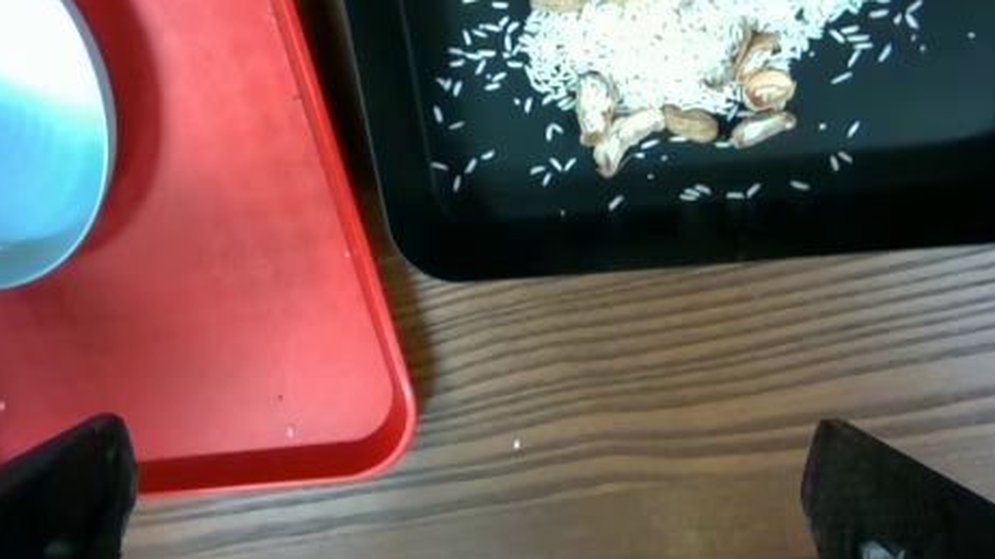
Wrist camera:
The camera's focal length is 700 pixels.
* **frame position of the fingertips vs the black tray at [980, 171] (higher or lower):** lower
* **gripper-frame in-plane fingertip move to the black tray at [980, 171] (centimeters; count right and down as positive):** [19.2, 3.0]
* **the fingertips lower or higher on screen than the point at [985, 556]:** higher
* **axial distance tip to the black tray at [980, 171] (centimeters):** 17.1
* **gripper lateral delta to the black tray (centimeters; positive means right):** 19.2
